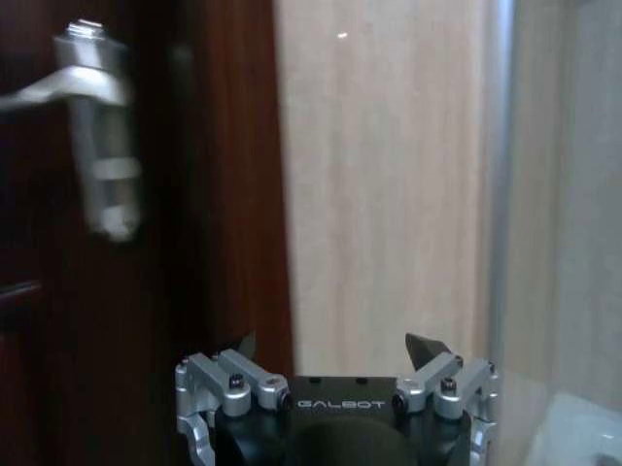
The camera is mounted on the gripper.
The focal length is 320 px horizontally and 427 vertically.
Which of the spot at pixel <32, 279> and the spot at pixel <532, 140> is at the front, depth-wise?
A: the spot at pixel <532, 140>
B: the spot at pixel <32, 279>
B
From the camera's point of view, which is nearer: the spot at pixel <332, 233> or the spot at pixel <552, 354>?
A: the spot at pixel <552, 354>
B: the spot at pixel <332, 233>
B
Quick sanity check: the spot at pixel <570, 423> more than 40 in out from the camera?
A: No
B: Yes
A
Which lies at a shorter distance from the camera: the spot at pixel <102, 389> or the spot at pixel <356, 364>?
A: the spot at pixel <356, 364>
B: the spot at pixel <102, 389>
B
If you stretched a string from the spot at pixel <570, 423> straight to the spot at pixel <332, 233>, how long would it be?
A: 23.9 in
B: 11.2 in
A
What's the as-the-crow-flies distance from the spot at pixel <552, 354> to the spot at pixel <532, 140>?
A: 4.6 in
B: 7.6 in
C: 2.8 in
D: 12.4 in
D
